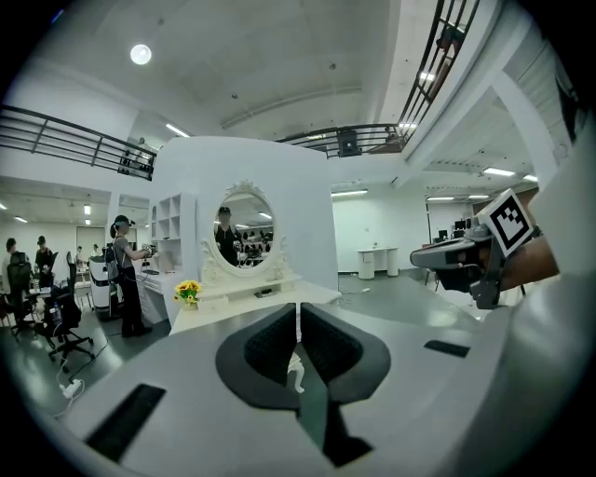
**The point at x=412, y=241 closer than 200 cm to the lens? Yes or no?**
No

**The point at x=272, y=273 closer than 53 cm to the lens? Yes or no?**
No

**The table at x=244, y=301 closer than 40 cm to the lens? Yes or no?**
No

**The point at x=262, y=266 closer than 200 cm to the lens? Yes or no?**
Yes

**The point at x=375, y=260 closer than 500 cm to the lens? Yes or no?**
Yes

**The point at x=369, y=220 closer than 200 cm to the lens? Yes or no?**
No

